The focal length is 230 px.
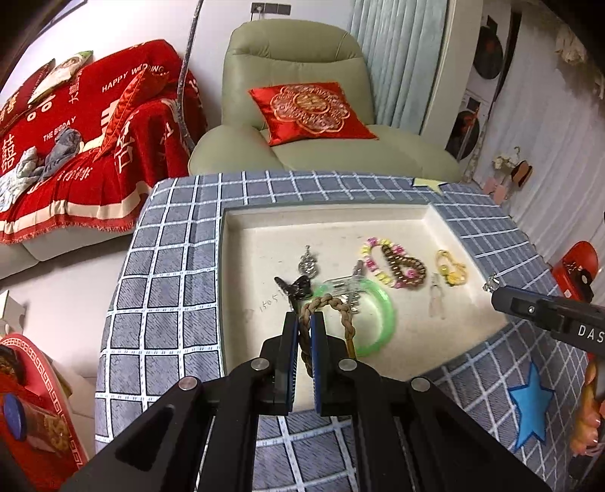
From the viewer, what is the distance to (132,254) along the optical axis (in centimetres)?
22.2

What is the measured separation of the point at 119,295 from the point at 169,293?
6.2cm

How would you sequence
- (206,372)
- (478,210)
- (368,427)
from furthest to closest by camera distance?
(478,210) > (206,372) > (368,427)

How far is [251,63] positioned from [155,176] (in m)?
0.69

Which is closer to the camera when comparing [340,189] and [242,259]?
[242,259]

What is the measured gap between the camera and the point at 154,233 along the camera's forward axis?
0.25m

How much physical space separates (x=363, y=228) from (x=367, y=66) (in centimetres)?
131.3

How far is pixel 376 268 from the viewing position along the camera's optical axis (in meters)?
0.24

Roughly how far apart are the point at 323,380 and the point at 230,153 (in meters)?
0.61

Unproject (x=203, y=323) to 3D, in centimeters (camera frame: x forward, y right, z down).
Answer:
(19.1, -9.2, 5.8)

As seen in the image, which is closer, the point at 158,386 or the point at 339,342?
the point at 339,342

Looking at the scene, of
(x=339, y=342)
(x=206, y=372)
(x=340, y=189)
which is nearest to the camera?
(x=339, y=342)

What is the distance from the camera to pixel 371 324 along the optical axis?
0.20 meters

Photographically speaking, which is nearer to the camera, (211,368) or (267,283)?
(211,368)

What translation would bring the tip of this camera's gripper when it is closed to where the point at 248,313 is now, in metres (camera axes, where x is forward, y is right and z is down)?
(0.069, -0.050, 0.013)

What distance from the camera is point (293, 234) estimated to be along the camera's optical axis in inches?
10.73

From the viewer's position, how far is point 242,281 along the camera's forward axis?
222 mm

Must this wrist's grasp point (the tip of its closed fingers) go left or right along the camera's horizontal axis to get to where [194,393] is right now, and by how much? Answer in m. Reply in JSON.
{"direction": "left", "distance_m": 0.034}

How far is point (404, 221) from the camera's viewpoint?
1.047 ft

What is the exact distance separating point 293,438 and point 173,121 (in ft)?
2.69

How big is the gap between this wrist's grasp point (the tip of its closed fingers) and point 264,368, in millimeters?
59

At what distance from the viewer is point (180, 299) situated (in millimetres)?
203

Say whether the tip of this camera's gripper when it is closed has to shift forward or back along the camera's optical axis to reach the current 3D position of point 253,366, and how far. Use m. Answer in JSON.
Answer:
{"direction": "back", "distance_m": 0.057}

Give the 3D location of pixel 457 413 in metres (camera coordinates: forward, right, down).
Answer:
(0.046, 0.044, 0.045)

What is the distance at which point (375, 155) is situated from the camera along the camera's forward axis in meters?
0.69

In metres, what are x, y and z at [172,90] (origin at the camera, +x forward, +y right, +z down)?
(0.759, -0.636, -0.805)

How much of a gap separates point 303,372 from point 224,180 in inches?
12.02
